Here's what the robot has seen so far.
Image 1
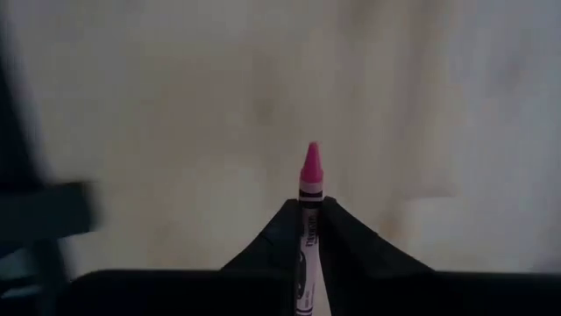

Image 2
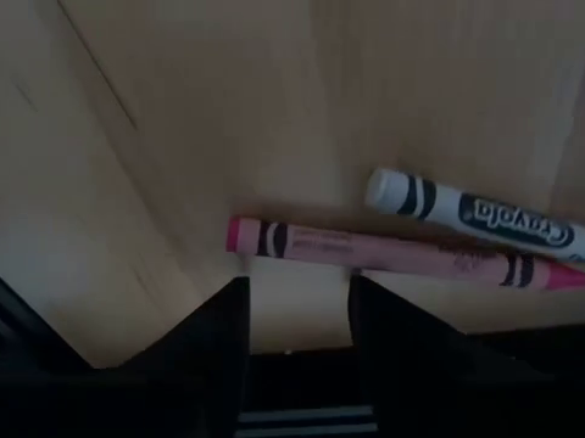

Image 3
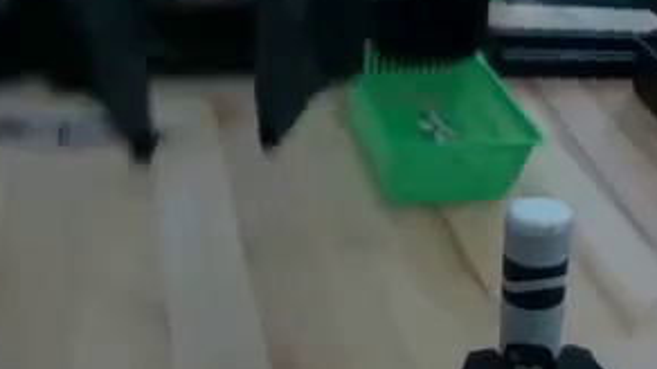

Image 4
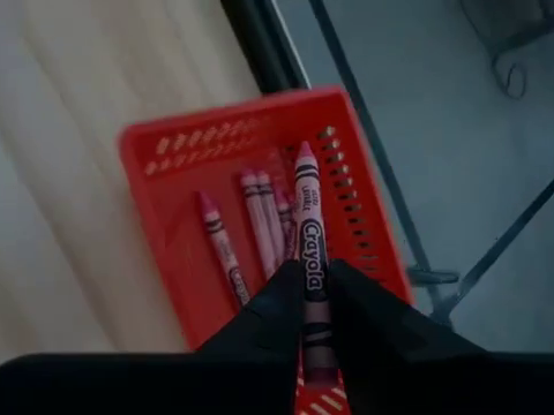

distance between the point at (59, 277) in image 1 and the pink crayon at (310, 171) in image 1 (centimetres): 15.7
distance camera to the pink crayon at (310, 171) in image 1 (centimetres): 9.0
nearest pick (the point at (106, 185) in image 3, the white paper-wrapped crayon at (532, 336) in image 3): white paper-wrapped crayon at (532, 336) in image 3
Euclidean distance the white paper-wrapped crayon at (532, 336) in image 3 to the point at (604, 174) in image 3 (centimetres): 50.7
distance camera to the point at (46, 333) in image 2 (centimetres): 12.4
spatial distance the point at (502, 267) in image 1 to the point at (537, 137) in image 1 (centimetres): 10.1
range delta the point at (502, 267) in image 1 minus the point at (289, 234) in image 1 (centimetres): 14.1
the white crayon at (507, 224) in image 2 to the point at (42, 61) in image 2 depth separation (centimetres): 2.2
